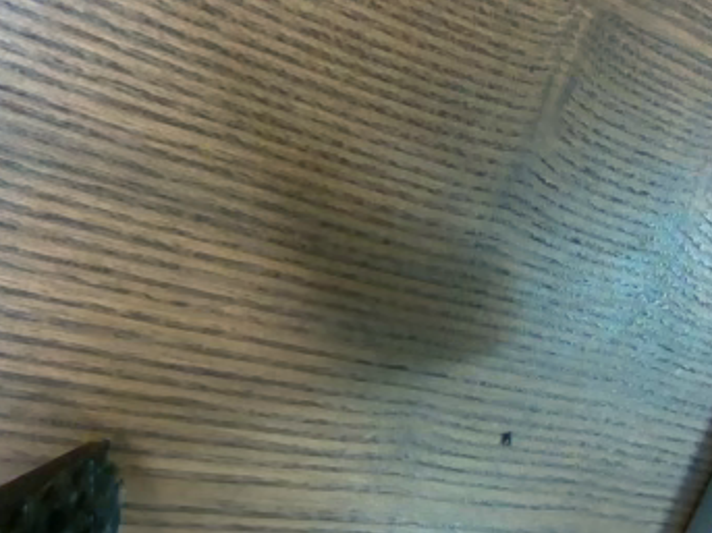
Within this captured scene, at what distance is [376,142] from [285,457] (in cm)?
5.3

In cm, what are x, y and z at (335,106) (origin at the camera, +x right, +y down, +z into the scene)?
(-0.3, -2.3, 9.6)

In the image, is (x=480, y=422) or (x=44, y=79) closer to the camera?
(x=44, y=79)

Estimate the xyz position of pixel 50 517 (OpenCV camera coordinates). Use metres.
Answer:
(-0.036, 0.030, 0.085)

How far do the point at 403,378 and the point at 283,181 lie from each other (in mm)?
39

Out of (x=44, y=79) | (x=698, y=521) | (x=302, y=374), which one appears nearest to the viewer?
(x=44, y=79)

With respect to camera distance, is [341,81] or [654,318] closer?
[341,81]

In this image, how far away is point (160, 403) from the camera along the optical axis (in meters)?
0.103

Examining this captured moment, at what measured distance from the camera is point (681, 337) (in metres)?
0.126

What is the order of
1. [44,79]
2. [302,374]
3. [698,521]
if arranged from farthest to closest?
[698,521], [302,374], [44,79]

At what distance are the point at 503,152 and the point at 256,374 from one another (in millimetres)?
52

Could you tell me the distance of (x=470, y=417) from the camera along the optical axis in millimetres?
119

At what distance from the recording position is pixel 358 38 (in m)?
0.094

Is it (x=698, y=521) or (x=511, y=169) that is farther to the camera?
(x=698, y=521)

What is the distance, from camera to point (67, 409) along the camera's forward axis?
0.100 metres

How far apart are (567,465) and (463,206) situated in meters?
0.059

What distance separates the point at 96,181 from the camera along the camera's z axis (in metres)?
0.092

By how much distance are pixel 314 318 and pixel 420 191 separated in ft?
0.083

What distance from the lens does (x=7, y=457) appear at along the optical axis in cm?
10.0

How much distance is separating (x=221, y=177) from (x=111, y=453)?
4.4 centimetres

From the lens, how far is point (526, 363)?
0.118m

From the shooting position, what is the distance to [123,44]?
3.45 inches

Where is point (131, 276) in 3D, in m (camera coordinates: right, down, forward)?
(-0.030, 0.001, 0.097)
